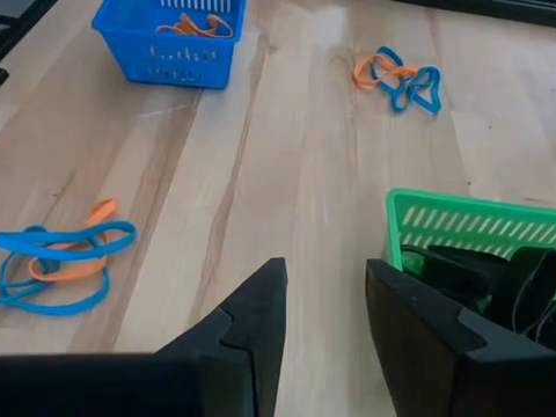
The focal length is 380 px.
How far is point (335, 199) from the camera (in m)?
0.283
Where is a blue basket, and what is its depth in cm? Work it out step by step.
Position in the image: (166, 57)
Opposite edges: (108, 44), (234, 44)
Apparent size = 234 - 108 = 126 px
Physical size ≈ 9.9 cm
Depth = focal length × physical size / apparent size = 380 × 9.9 / 126 = 29.9 cm
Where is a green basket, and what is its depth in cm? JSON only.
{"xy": [433, 219], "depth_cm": 23.3}
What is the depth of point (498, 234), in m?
0.239
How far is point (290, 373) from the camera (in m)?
0.209
